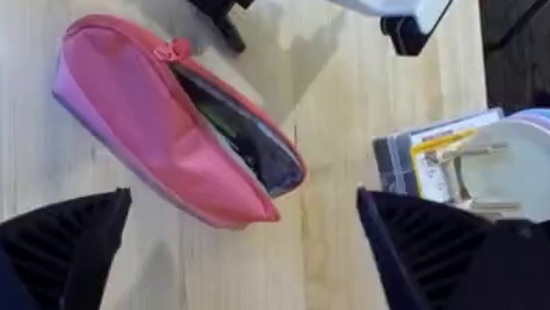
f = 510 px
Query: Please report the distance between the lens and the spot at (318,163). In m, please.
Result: 0.557
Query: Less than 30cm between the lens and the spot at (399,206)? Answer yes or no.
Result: yes
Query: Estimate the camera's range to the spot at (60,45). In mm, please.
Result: 425
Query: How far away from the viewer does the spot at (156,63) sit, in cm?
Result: 37.3
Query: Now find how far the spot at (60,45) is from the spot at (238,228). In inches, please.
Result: 9.1
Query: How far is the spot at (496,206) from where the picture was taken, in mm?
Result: 573
